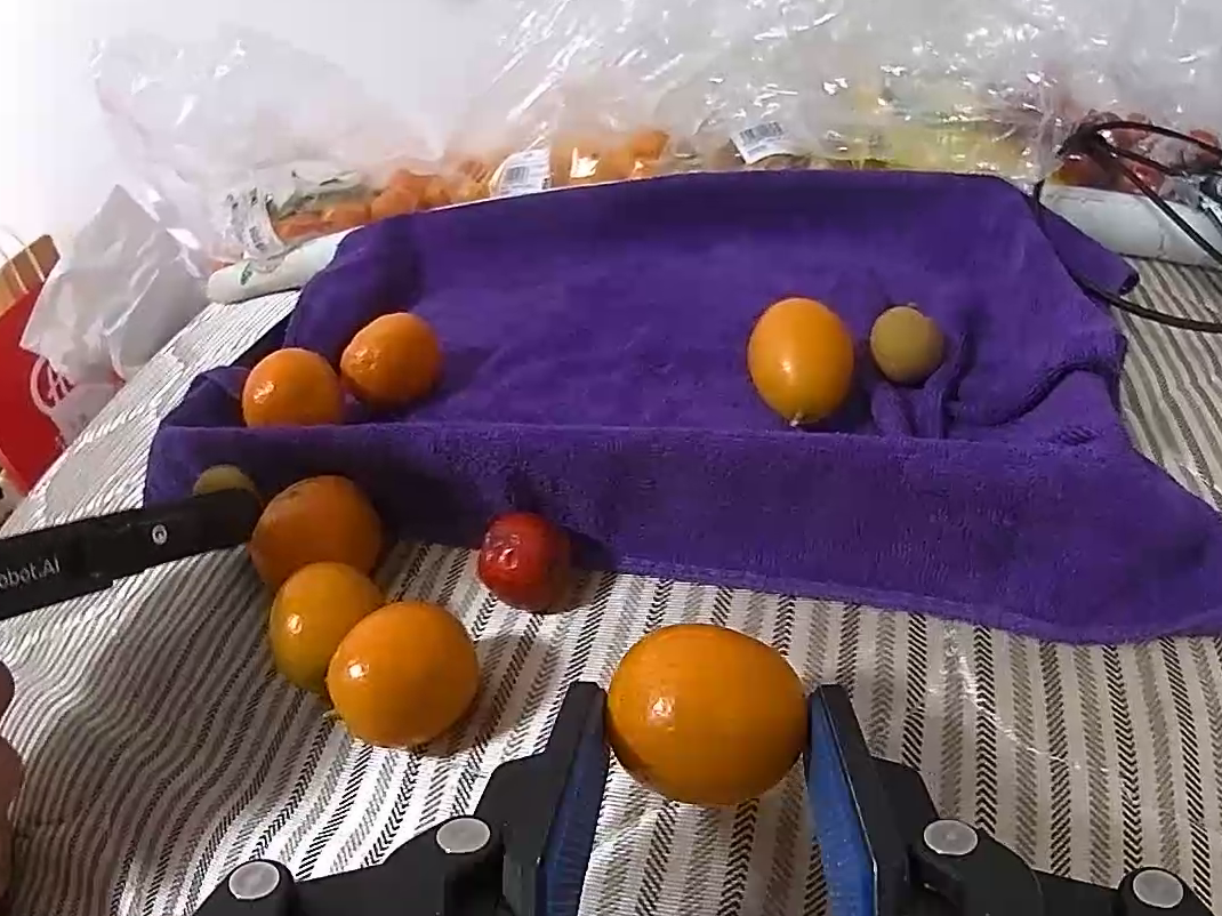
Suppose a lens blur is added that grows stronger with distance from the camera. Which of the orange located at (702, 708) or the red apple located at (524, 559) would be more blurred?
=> the red apple
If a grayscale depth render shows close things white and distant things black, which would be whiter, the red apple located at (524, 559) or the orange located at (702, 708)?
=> the orange
